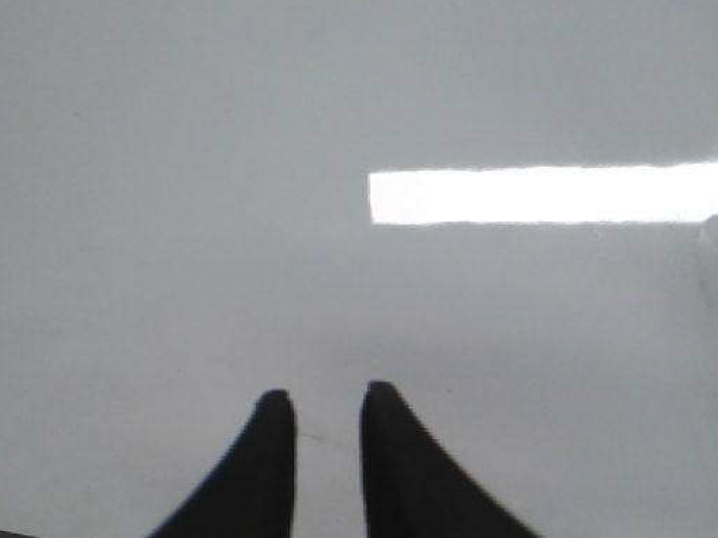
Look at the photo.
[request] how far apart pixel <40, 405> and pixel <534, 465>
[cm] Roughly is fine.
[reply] around 22 cm
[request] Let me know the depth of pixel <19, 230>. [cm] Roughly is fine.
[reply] around 35 cm
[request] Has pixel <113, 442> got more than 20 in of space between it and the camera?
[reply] no
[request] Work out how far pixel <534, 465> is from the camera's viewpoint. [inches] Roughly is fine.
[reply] around 11 in
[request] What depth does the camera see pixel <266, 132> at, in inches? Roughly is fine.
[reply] around 13 in
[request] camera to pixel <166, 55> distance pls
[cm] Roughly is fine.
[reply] around 36 cm
